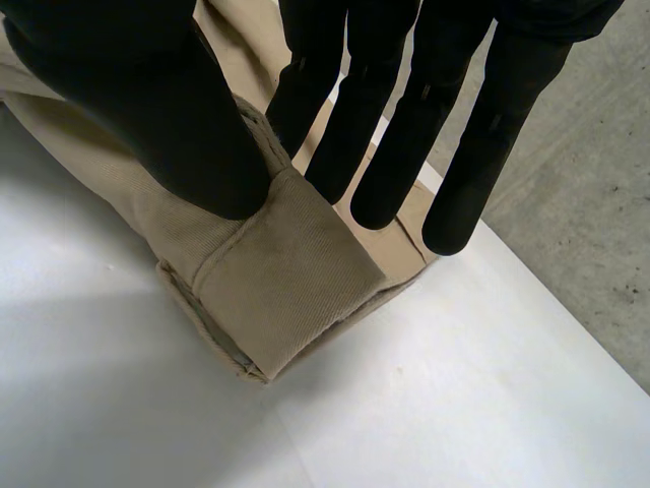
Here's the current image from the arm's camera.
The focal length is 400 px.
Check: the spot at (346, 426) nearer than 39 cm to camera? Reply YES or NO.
YES
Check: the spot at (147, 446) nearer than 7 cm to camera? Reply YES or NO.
NO
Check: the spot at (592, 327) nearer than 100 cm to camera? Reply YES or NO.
YES
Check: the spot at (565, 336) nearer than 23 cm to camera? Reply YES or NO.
NO
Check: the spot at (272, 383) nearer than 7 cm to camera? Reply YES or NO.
NO
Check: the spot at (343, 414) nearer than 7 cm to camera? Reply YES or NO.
NO
